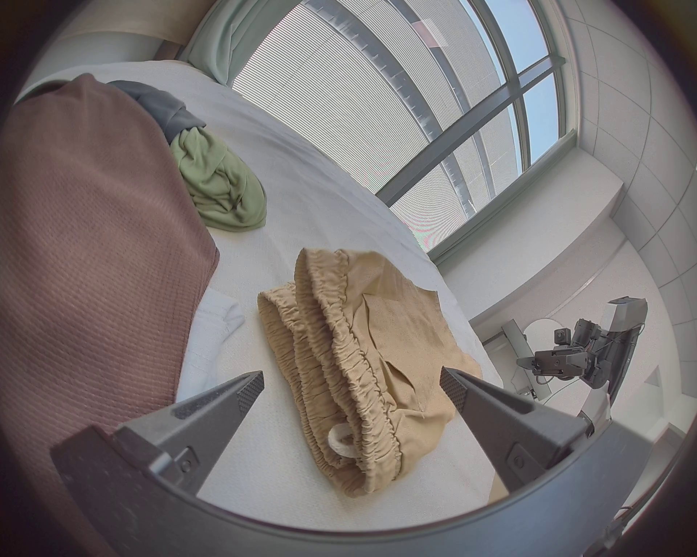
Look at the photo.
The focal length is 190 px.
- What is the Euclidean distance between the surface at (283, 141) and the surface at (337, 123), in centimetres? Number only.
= 72.0
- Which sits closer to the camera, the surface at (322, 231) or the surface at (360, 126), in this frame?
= surface at (322, 231)
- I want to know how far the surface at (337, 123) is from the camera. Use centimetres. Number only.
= 92.9
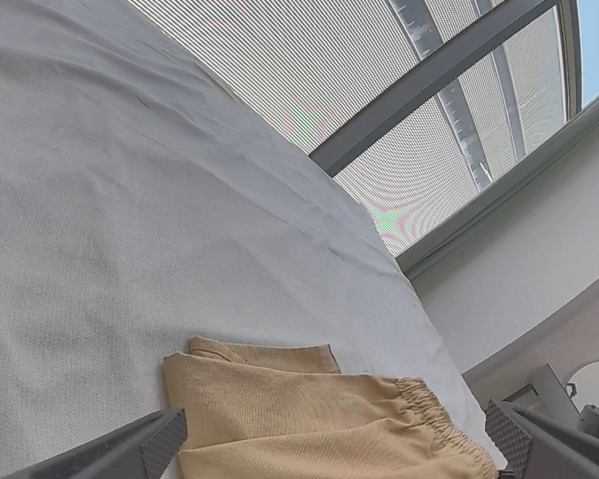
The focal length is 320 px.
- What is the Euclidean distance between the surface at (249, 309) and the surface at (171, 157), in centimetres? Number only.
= 24.1
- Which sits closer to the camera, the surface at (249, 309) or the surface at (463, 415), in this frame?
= surface at (249, 309)
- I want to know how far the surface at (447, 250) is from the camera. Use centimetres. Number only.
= 202.8
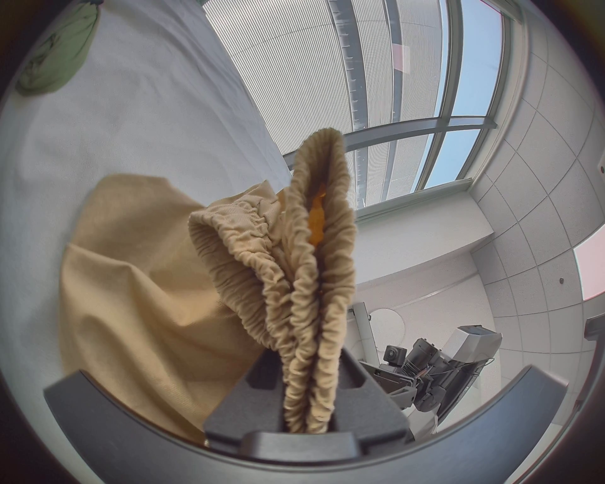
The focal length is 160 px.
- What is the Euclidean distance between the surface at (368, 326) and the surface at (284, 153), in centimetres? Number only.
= 227.6
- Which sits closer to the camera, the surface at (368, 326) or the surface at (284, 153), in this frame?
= surface at (284, 153)
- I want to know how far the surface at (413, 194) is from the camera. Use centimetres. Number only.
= 185.9
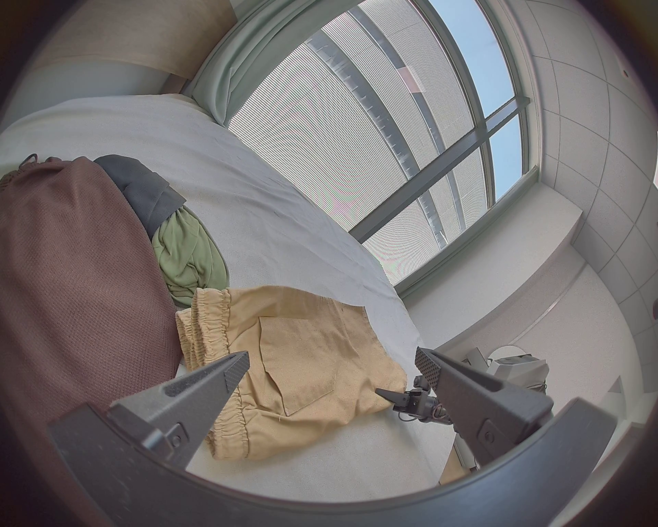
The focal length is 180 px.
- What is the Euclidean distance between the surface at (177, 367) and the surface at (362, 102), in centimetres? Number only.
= 139.1
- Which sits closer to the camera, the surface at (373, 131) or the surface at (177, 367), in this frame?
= surface at (177, 367)
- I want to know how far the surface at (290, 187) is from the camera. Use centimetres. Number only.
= 93.2
